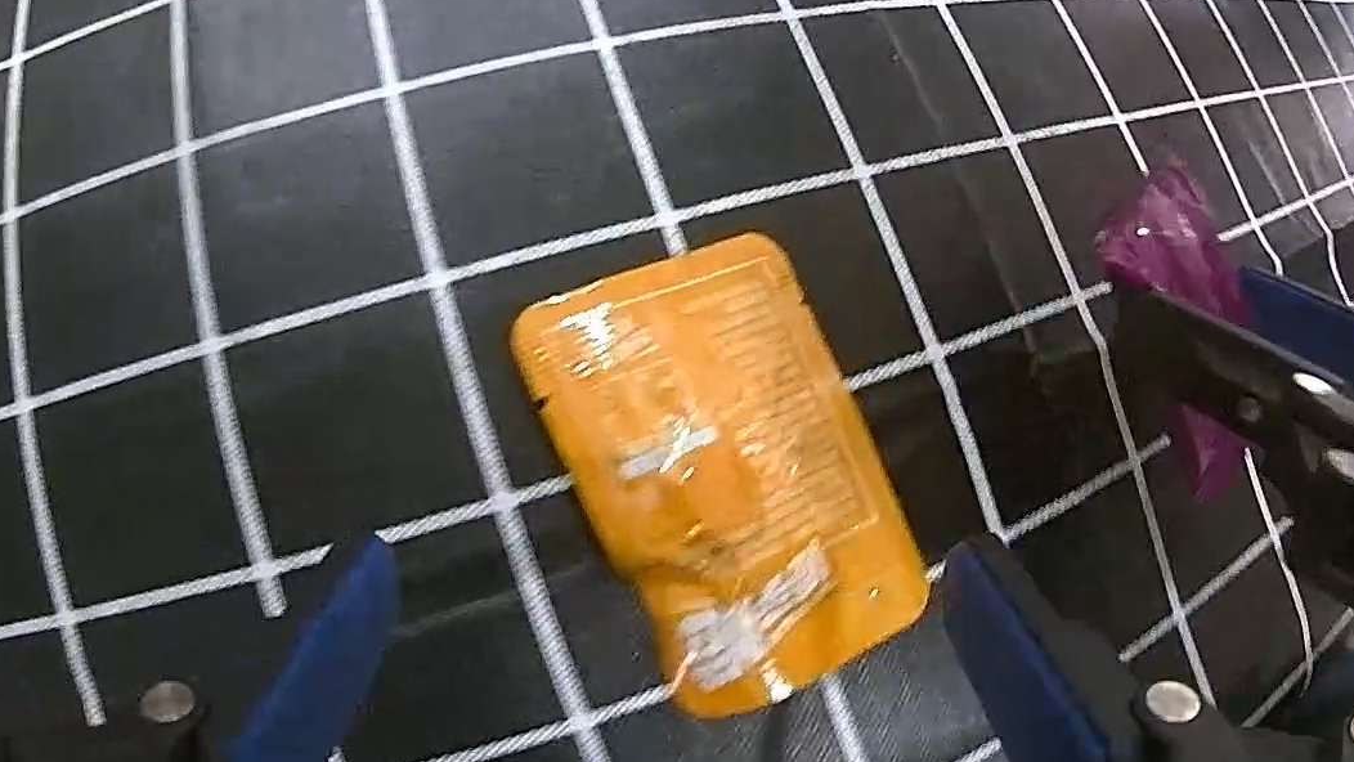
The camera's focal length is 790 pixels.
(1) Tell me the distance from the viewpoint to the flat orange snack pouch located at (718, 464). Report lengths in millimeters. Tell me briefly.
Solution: The distance between the lens and the flat orange snack pouch located at (718, 464) is 143mm.
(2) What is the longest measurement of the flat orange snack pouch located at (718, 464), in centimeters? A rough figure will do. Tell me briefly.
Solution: The maximum extent of the flat orange snack pouch located at (718, 464) is roughly 9cm.
